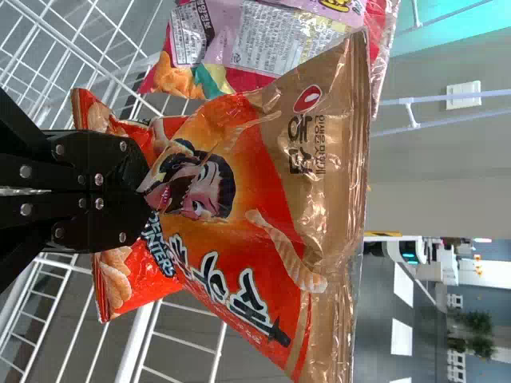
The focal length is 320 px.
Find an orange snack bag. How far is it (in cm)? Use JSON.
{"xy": [256, 187], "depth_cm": 14.1}
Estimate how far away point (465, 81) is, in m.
1.29
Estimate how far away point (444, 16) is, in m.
1.34
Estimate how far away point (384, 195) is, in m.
1.48
